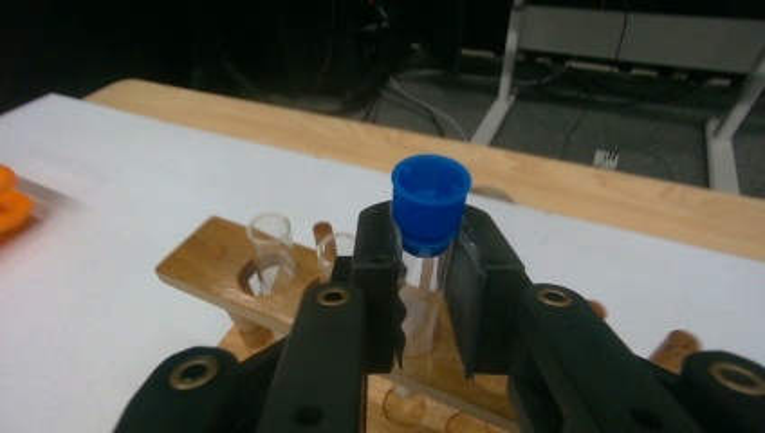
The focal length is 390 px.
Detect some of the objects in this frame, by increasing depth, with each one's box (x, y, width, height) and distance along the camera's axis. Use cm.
1. clear glass test tube: [399, 253, 48, 102]; 11.6 cm
2. clear glass test tube: [247, 213, 49, 83]; 14.2 cm
3. wooden test tube rack: [157, 216, 361, 215]; 15.7 cm

